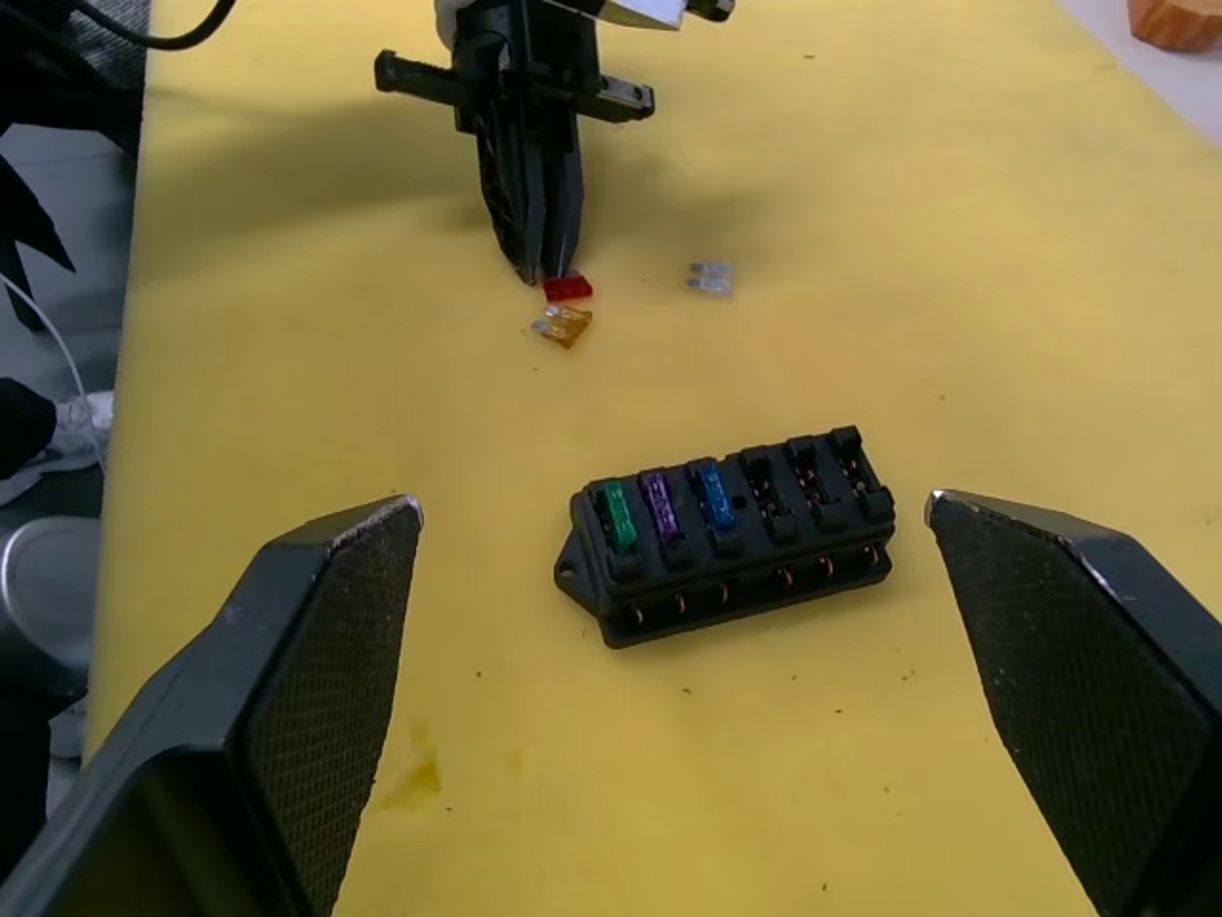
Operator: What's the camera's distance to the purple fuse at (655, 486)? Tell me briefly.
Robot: The estimated depth of the purple fuse at (655, 486) from the camera is 218 millimetres.
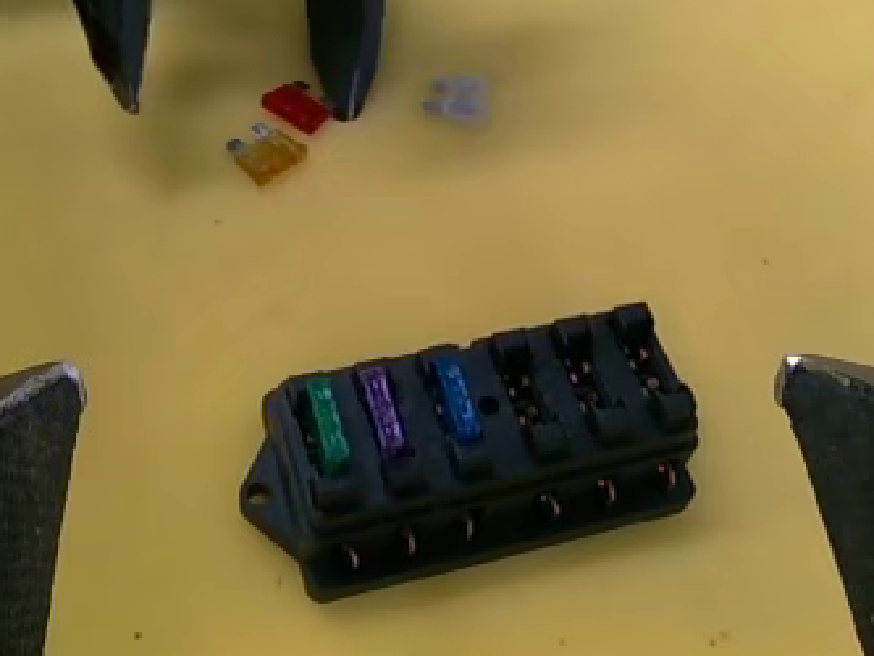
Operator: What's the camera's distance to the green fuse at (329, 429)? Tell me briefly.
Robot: The estimated depth of the green fuse at (329, 429) from the camera is 215 millimetres.
